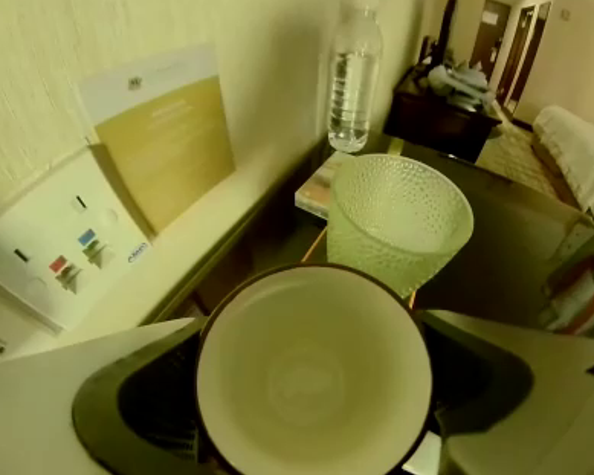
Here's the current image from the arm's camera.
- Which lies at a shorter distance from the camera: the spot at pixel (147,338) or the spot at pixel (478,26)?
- the spot at pixel (147,338)
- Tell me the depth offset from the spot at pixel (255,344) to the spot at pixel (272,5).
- ~52 mm
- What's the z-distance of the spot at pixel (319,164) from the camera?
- ~336 mm
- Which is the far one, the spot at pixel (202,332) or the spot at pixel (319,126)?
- the spot at pixel (319,126)
